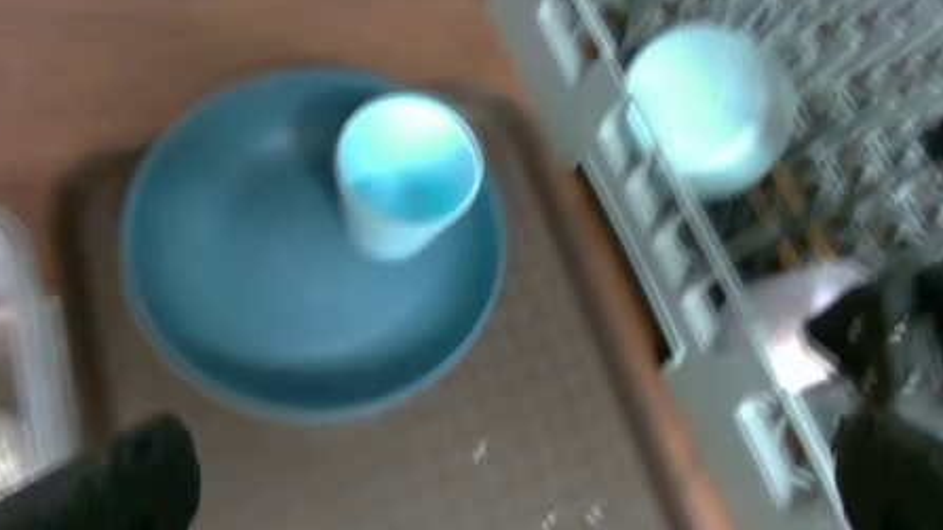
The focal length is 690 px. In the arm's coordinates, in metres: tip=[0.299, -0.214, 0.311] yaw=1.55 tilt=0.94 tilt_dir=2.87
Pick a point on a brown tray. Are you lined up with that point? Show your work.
Brown tray: at (503, 484)
Spot straight below the gripper: (317, 505)
Error right in the image ~ 0.103 m
Error up in the image ~ 0.013 m
Image right, in the arm's axes = (cos(yaw), sin(yaw)) = (cos(1.55), sin(1.55)) = (0.021, 1.000)
Image up, in the arm's axes = (-sin(yaw), cos(yaw)) = (-1.000, 0.021)
Move = error right * image right + error up * image up = 0.103 * (0.021, 1.000) + 0.013 * (-1.000, 0.021) = (-0.011, 0.103) m
Goal = tip + move = (0.299, -0.214) + (-0.011, 0.103) = (0.288, -0.111) m
Length of the move = sqrt((-0.011)**2 + 0.103**2) = 0.104 m
Lined up (within 0.02 m)? 0.104 >= 0.02, so no
